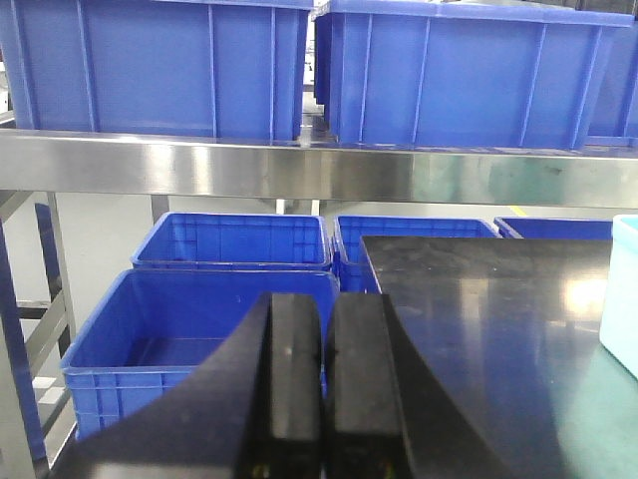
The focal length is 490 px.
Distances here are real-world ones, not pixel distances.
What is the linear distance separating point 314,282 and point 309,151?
0.570 metres

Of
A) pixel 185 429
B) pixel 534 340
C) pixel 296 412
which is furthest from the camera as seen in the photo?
pixel 534 340

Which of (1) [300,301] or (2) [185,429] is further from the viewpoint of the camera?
(1) [300,301]

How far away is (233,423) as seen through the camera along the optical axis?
6.8cm

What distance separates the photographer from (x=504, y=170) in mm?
554

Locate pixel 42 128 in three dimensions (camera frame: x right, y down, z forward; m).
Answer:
(-0.295, -0.098, 0.548)

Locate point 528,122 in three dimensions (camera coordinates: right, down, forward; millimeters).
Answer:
(264, -114, 600)

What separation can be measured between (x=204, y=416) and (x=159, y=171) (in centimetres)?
48.4

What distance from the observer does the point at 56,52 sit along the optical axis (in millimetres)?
523

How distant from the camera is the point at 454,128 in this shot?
0.597m

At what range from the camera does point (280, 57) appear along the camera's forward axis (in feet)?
1.779

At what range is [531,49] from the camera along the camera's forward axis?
57.2 cm

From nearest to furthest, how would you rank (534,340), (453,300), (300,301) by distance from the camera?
(300,301) < (534,340) < (453,300)

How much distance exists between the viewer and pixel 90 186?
52.2 cm

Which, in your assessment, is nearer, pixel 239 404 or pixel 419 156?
pixel 239 404

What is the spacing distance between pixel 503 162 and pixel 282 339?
503 millimetres

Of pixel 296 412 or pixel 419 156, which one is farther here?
pixel 419 156

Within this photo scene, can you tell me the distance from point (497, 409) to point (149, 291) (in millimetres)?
785

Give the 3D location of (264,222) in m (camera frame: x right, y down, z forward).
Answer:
(-0.122, 0.014, 1.328)

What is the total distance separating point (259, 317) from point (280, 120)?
475mm

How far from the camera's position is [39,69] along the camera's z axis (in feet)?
1.731

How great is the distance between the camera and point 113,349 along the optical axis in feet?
2.803

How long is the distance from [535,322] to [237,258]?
99.5 centimetres
